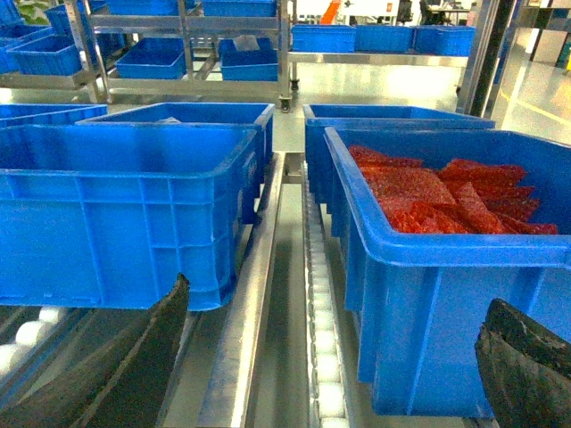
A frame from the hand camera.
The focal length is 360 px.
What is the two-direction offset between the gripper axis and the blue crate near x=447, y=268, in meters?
Right: 0.086 m / down: 0.067 m
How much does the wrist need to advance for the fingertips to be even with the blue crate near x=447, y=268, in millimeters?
102 mm
